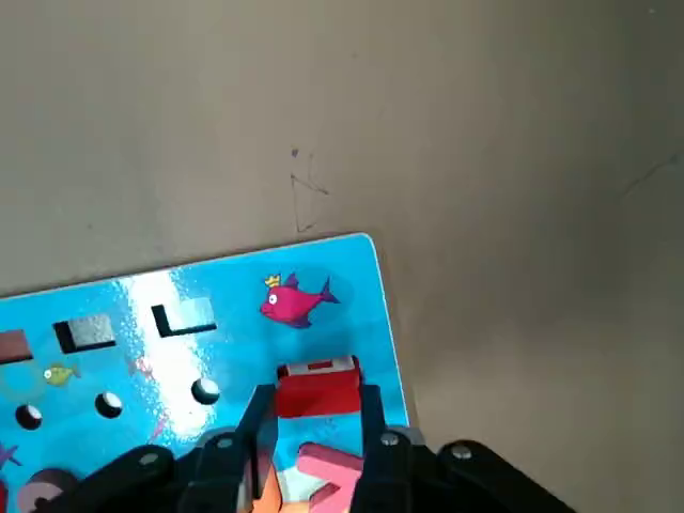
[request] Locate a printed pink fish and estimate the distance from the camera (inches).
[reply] 291,302, 6.5 in
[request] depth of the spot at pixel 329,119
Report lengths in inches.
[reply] 6.0
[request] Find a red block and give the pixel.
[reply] 319,392
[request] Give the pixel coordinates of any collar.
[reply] collar not visible
